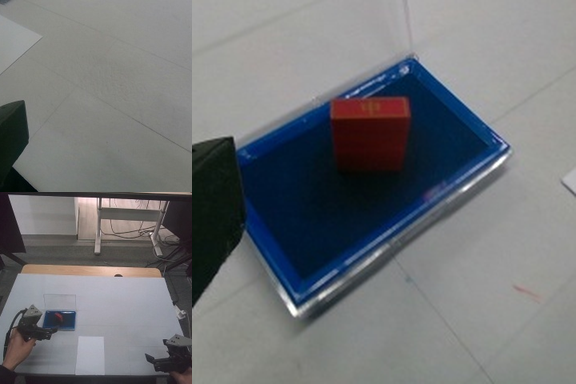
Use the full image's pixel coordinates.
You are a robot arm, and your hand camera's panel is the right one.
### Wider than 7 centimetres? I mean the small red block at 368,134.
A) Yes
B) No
B

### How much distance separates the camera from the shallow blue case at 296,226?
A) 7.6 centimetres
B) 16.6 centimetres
B

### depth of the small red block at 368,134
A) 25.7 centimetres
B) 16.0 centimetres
B

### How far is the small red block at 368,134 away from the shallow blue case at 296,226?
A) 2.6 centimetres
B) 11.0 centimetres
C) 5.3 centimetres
C

